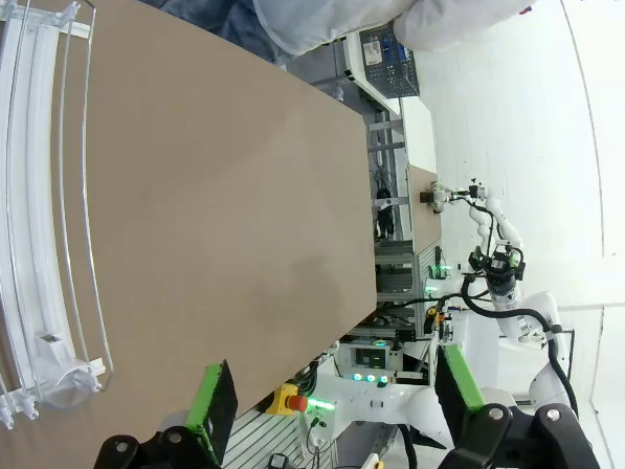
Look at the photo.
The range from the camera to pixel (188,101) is 48.4 cm.
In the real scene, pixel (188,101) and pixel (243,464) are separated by 73.6 cm, point to point.
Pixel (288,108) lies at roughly 72.5 cm from the camera.
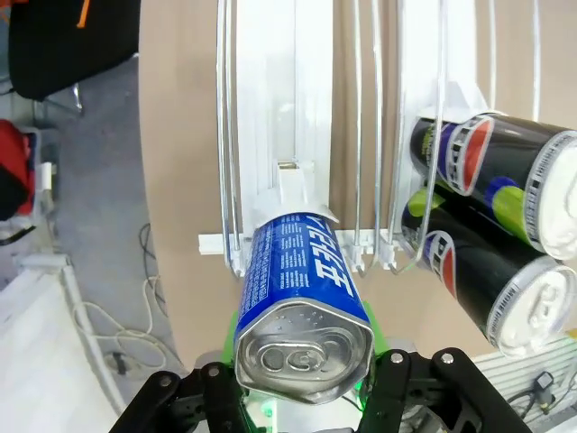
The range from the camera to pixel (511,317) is 12.2 cm.
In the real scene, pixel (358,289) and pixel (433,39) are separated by 21.7 cm, point to point.
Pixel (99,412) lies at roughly 137.1 cm from the camera.
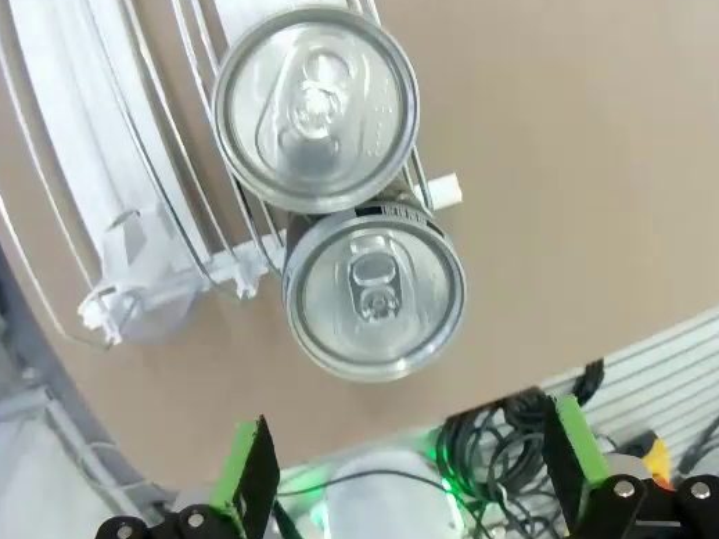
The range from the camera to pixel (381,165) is 13.4 cm.
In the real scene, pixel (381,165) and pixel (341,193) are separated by 1.3 cm, point to point.
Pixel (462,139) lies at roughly 28.0 cm from the camera.
